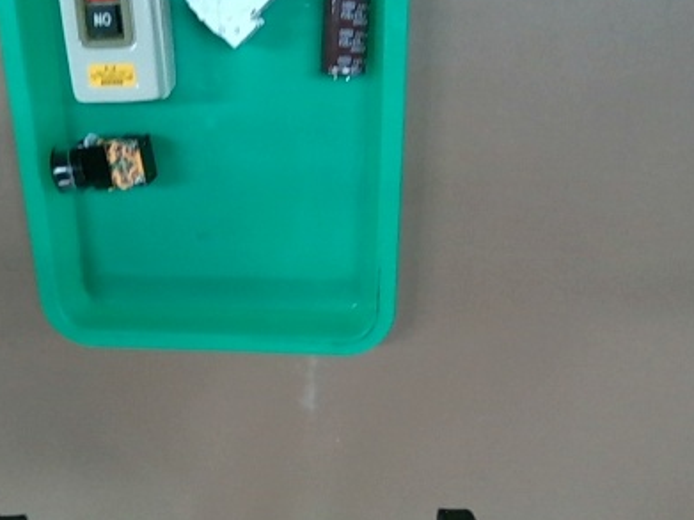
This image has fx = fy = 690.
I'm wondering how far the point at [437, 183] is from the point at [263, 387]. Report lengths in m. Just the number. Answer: 0.214
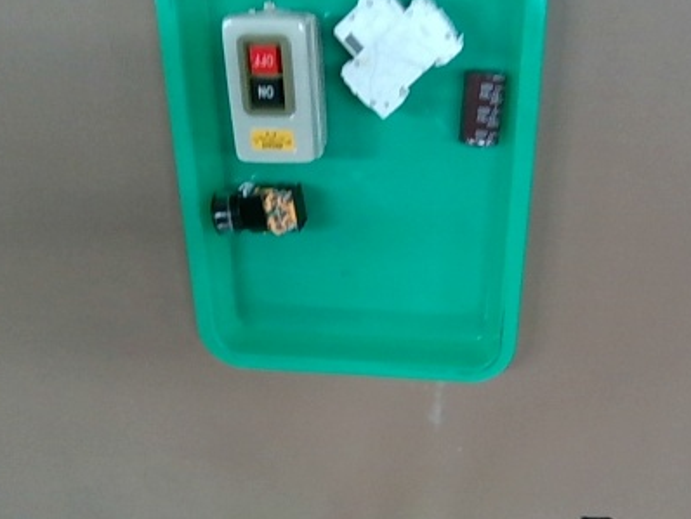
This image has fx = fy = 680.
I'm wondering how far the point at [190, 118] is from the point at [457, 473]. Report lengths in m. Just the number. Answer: 0.396
